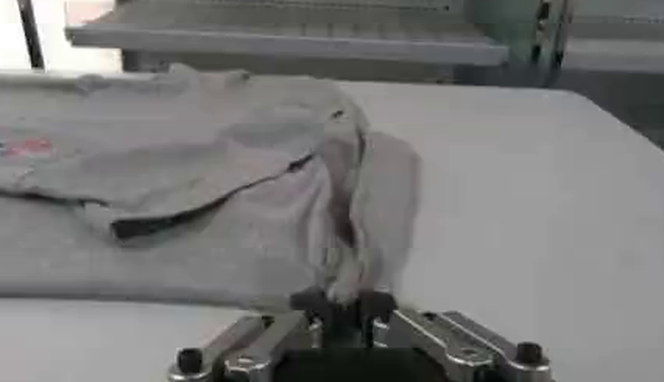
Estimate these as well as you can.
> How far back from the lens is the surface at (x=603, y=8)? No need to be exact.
roughly 136 centimetres
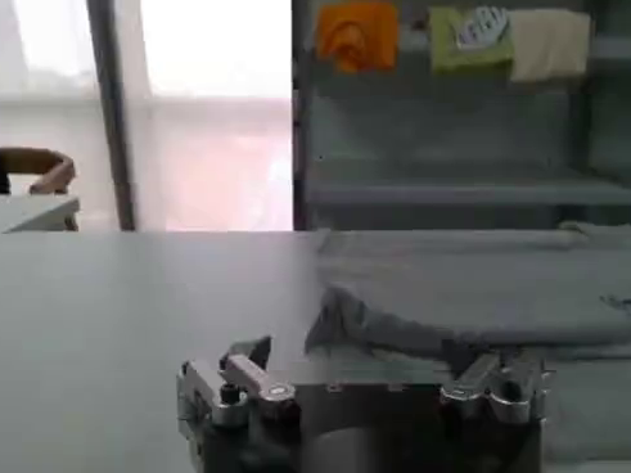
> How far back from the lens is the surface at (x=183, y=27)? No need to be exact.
roughly 150 centimetres
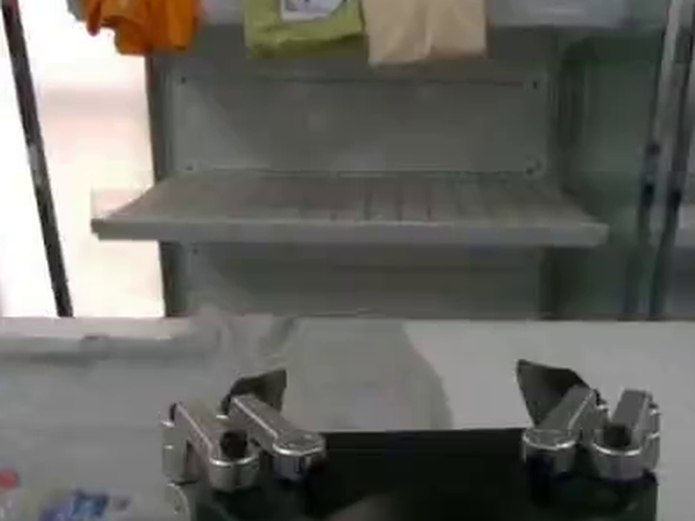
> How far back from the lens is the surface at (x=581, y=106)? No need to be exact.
roughly 113 centimetres
